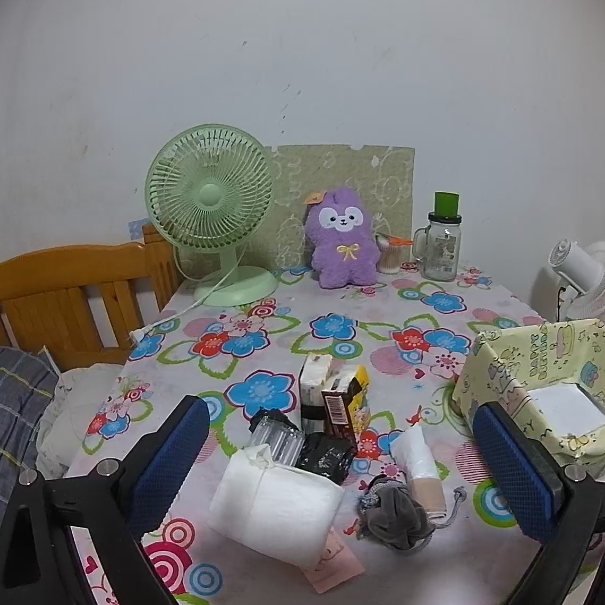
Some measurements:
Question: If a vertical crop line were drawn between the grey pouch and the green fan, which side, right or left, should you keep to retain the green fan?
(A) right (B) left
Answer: B

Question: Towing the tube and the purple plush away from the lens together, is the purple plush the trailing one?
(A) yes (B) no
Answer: B

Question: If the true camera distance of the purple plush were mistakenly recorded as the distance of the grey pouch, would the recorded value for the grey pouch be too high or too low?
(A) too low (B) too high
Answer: B

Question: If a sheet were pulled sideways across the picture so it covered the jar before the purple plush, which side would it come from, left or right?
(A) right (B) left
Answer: A

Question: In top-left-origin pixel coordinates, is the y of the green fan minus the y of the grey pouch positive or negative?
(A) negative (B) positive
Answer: A

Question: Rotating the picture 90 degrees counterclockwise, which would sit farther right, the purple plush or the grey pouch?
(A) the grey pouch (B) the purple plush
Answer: A

